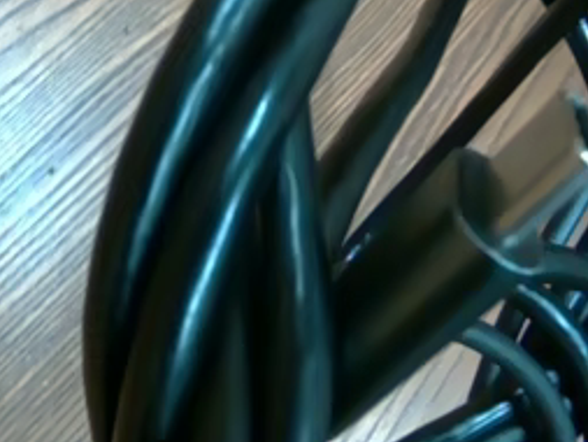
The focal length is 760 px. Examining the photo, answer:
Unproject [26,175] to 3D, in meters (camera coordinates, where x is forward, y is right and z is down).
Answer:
(0.257, -0.094, -0.016)

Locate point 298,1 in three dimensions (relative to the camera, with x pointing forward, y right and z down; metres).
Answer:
(0.053, 0.000, -0.015)

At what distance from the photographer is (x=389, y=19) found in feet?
1.048

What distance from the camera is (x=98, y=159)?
0.876 feet

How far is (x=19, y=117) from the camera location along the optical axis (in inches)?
10.14

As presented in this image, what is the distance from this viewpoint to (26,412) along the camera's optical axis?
248 mm

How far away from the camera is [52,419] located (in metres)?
0.251

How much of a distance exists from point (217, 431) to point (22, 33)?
23.9 centimetres

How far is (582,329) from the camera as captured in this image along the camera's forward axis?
0.107m

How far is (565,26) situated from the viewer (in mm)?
120

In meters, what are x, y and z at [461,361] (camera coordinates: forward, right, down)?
(0.314, 0.066, 0.056)

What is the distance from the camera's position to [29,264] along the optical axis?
25.4 centimetres

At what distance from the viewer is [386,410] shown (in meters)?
0.298
